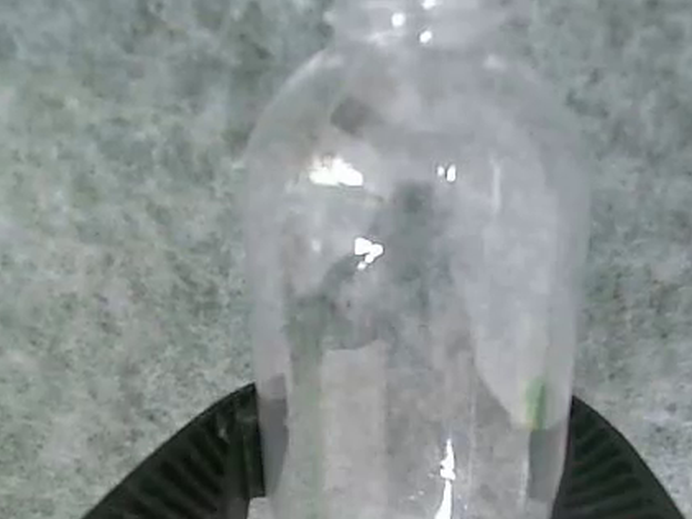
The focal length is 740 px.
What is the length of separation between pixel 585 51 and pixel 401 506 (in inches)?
3.06

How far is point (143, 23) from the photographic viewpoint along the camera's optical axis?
107mm

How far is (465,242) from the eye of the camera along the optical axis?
10.9 cm

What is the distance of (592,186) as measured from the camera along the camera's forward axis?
0.368 feet

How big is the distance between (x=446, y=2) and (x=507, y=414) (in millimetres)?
64

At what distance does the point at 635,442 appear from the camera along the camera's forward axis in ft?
0.430

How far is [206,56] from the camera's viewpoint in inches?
4.25

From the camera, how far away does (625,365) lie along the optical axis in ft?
0.410

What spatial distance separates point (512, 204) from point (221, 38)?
4.8 centimetres

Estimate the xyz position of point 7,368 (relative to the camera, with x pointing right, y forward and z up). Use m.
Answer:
(-0.057, 0.128, -0.019)

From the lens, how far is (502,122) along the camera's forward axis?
0.103 meters

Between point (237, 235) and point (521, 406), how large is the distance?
0.053 meters

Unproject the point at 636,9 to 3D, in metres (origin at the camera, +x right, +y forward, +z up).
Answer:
(0.041, 0.104, 0.035)

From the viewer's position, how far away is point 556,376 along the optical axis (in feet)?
0.391

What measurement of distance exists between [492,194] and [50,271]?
7.1 cm

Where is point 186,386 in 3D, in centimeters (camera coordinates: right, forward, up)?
(-2.7, 12.8, -2.2)

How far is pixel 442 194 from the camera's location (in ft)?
0.348
